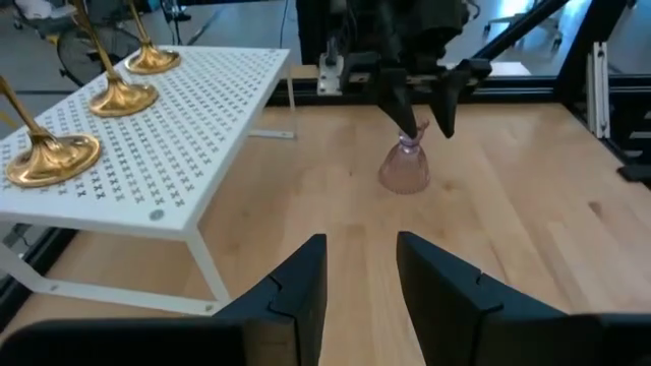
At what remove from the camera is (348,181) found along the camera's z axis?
44.9cm

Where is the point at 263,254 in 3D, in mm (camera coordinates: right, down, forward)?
(-71, 76, 364)

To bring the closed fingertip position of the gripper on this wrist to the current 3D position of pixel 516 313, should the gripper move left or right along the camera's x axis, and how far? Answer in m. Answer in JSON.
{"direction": "right", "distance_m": 0.023}

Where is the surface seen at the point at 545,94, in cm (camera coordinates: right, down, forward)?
(38.8, -16.4, 58.1)

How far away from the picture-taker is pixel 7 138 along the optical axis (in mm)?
298

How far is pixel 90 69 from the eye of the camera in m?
2.025

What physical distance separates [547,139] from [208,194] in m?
0.509

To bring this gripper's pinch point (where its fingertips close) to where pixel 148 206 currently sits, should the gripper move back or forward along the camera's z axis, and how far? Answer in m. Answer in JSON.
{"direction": "forward", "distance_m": 0.121}

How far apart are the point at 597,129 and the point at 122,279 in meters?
0.686

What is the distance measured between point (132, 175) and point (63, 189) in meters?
0.049

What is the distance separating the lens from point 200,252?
246mm

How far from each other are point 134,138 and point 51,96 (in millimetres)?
2919

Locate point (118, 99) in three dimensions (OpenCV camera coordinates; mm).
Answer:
(-210, -87, 328)

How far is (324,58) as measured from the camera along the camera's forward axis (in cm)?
69.7

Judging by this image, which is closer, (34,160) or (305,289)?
(305,289)

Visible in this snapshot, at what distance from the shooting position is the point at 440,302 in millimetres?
73

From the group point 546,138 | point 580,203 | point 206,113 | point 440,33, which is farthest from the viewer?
point 546,138

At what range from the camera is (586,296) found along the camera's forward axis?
317 mm

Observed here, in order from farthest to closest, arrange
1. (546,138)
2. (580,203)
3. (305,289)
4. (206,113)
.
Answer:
(546,138) → (580,203) → (206,113) → (305,289)

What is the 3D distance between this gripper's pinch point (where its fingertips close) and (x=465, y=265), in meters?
0.038

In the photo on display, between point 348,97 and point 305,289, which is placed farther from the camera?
point 348,97

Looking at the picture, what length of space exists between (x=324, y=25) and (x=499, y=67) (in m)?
0.450

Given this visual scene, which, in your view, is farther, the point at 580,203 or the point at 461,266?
the point at 580,203

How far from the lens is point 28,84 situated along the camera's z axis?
8.376 feet

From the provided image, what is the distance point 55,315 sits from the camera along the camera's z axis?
1.041 feet

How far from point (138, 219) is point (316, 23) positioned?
30.92 inches

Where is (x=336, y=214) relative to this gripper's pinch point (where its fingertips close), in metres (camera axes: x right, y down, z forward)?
(0.000, 0.015, 0.296)
